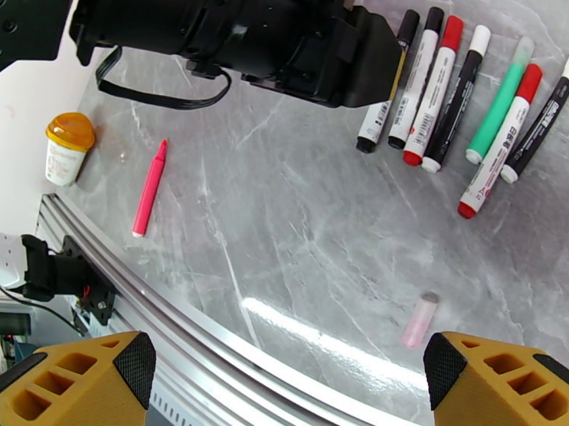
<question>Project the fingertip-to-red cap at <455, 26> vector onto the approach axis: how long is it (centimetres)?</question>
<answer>20.8 centimetres</answer>
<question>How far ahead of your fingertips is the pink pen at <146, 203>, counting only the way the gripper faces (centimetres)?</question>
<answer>26.3 centimetres</answer>
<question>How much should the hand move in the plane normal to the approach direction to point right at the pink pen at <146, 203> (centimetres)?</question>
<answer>17.3 centimetres left and 9.2 centimetres down</answer>
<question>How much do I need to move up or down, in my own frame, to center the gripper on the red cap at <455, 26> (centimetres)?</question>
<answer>11.3 centimetres up</answer>
